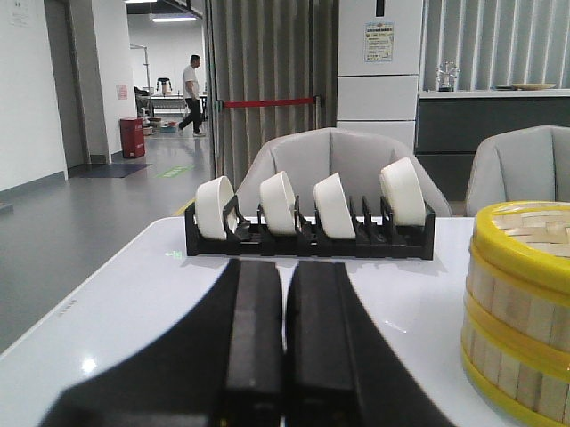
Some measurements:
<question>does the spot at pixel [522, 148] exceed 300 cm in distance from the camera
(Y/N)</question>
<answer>N</answer>
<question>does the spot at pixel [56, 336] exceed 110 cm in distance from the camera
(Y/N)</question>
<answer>N</answer>
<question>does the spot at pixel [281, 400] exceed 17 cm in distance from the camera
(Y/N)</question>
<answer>N</answer>
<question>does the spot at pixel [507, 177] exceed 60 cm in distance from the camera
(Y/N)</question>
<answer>Y</answer>
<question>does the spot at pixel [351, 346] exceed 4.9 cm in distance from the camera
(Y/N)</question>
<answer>Y</answer>
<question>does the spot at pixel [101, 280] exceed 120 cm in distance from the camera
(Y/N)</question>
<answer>N</answer>
